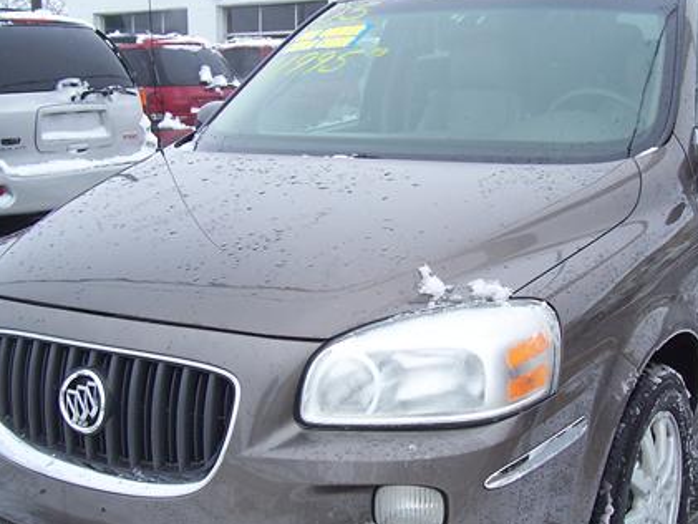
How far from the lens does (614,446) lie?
2126mm

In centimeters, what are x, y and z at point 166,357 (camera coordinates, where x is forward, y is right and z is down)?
(195, -37, 19)

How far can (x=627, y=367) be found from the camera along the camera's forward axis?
215 cm

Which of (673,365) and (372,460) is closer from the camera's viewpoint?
(372,460)

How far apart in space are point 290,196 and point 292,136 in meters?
0.67

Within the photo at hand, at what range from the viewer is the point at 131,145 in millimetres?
7080

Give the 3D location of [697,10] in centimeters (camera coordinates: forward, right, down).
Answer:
(306, 113, -81)

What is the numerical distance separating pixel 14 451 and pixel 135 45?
10.5 metres

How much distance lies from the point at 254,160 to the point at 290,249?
0.84 meters

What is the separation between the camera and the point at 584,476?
1990mm

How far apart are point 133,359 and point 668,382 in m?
1.29

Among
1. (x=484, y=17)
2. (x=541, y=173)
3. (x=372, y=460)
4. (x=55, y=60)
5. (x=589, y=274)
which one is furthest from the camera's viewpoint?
(x=55, y=60)

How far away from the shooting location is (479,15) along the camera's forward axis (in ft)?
10.8

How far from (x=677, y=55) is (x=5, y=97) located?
15.7 feet

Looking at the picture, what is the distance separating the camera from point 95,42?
23.7 feet

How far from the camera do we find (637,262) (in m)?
2.25

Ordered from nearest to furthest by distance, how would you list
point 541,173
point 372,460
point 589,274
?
point 372,460 < point 589,274 < point 541,173

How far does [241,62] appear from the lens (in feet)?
52.4

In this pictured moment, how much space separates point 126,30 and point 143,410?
26.1 meters

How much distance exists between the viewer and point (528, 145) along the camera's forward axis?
8.96 feet

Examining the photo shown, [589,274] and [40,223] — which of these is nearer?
[589,274]

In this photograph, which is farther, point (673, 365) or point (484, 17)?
point (484, 17)

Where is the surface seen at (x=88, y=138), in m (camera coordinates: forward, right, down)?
(6.75, -1.79, -0.85)
